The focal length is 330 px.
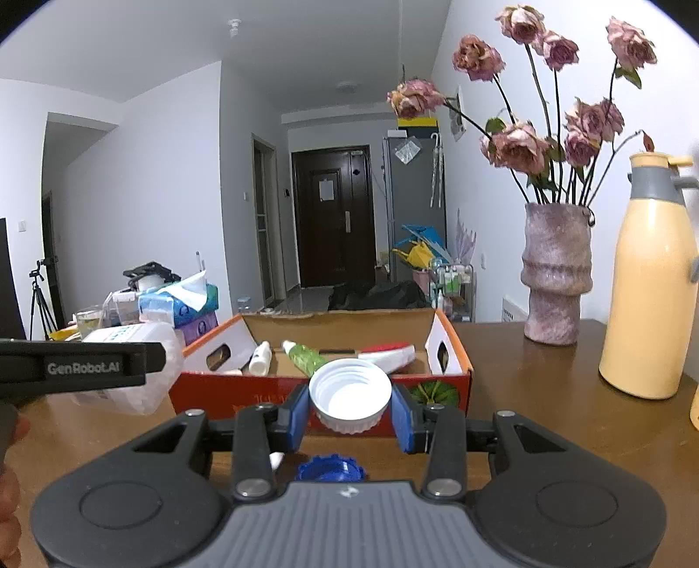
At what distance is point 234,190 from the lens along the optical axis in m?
2.840

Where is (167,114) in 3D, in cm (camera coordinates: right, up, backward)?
(-179.2, 196.3, -235.7)

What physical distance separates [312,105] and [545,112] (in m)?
4.470

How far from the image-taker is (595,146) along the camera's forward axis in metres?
0.309

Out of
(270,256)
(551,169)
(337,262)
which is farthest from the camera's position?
(337,262)

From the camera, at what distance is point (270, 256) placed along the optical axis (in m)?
3.993

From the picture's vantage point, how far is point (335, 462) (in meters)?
0.249

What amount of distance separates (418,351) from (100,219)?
3.761 meters

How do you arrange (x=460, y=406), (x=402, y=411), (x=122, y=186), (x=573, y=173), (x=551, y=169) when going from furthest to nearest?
(x=122, y=186) → (x=551, y=169) → (x=573, y=173) → (x=460, y=406) → (x=402, y=411)

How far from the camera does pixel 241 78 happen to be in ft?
8.690

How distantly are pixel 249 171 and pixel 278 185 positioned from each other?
0.888m

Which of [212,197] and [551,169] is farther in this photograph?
[212,197]

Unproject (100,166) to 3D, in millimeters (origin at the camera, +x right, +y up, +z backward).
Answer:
(-2788, 1654, -2526)

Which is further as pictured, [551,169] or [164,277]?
[164,277]

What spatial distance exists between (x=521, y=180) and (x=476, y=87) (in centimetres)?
79.4

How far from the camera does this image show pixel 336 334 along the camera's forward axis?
521mm

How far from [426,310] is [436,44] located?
2846 millimetres

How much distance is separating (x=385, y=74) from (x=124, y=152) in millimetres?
3011

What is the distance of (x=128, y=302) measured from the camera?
0.547 meters

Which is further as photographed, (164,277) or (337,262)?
(337,262)

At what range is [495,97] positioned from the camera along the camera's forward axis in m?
1.173

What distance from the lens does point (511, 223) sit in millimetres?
1300

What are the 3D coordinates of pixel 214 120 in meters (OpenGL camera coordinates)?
(-1.240, 1.765, -2.372)
